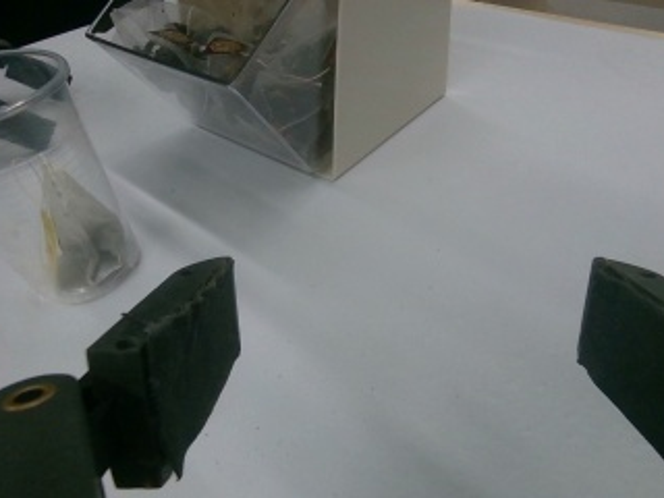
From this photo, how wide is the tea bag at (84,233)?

I'd say 0.032 metres.

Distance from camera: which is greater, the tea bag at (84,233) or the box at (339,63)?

The box, by depth.

